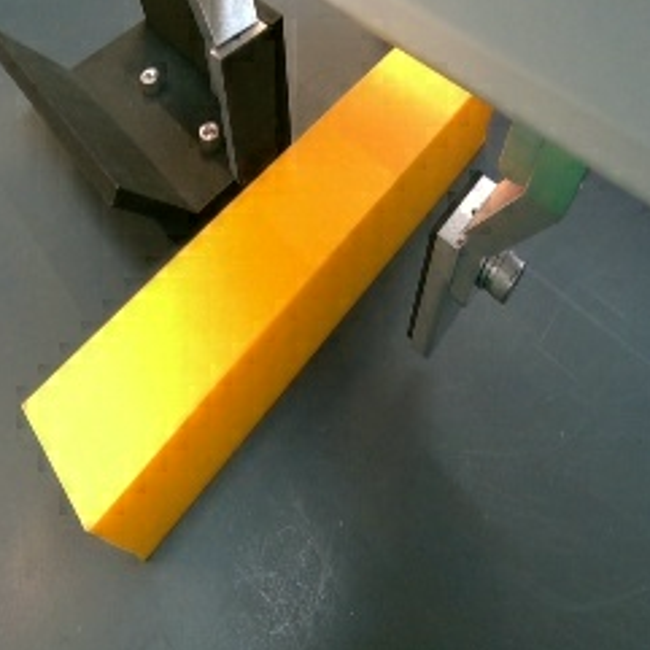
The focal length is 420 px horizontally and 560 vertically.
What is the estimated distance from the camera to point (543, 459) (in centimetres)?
14.4

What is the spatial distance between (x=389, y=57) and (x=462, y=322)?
8.7 cm

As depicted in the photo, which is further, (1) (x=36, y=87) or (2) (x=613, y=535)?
(1) (x=36, y=87)

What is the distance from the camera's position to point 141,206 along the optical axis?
0.517 ft

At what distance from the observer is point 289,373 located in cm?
15.1

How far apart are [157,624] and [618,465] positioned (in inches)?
6.05

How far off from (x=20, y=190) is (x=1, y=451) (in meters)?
0.105

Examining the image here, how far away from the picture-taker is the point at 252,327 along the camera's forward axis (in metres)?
0.124

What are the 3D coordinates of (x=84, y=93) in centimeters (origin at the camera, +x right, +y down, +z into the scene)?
(-12.6, -9.2, 21.5)

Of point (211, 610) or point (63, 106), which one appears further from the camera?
point (63, 106)

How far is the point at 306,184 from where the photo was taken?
0.146 meters

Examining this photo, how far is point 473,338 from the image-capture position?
163 mm

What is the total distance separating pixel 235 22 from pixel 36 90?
0.102 m

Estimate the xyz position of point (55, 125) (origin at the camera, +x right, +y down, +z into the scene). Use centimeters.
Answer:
(-11.0, -6.1, 16.6)

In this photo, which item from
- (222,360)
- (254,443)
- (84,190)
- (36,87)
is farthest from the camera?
(84,190)

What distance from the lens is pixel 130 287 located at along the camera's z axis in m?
0.175

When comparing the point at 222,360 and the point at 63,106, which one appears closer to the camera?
the point at 222,360

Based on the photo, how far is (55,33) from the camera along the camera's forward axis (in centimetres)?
25.4

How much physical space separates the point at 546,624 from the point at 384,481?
0.180 feet

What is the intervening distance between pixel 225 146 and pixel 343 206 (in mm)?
85

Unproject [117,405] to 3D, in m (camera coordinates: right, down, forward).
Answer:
(-0.058, 0.017, 0.114)

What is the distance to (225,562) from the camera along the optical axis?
0.133 m

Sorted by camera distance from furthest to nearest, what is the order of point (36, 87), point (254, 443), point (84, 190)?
point (84, 190) → point (36, 87) → point (254, 443)
